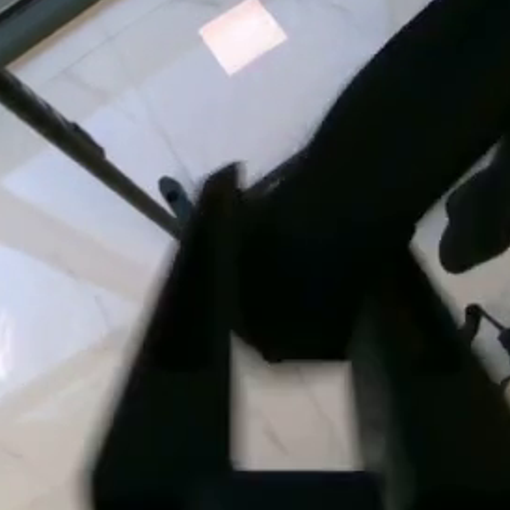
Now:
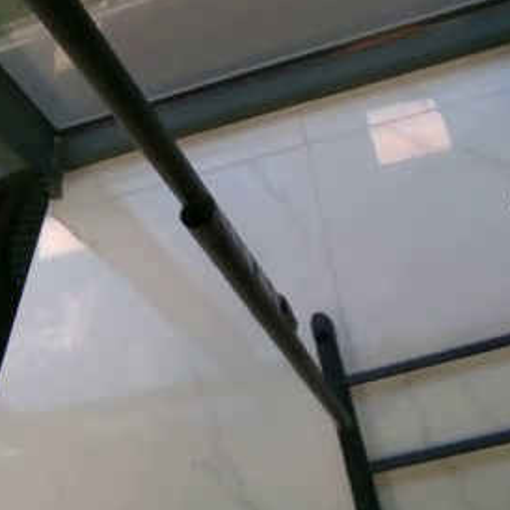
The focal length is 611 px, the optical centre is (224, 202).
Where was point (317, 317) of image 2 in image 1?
[163, 181]
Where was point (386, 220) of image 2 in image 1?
[202, 78]
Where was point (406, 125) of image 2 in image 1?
out of view
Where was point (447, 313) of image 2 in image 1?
[276, 136]
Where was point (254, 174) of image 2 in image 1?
[72, 82]
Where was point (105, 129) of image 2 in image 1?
out of view
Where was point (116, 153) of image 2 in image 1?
out of view
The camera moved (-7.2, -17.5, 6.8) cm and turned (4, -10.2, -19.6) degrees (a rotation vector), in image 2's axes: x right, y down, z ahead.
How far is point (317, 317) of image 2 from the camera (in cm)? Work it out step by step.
Match in image 1: (163, 181)
Lens distortion: small
With the camera's turn undone = (163, 181) rotated by (-4, 10.2, 19.6) degrees = (273, 222)
Disparity in y = 222 - 317 = -95 px
Pixels from centre = 222 - 202 = 20 px
Depth = (focal length × move down - pixels from centre × move ahead) / disparity = (611 × (-17.5) - 20 × 6.8) / (-95) = (-10692.5 - 136) / (-95) = -10828.5 / (-95) = 114.0 cm
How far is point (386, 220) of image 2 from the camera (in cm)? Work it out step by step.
Match in image 1: (202, 78)
Lens distortion: small
With the camera's turn undone = (202, 78) rotated by (-4, 10.2, 19.6) degrees = (345, 138)
Disparity in y = 138 - 220 = -82 px
Pixels from centre = 138 - 202 = -64 px
Depth = (focal length × move down - pixels from centre × move ahead) / disparity = (611 × (-17.5) - (-64) × 6.8) / (-82) = (-10692.5 - (-435.2)) / (-82) = -10257.3 / (-82) = 125.1 cm
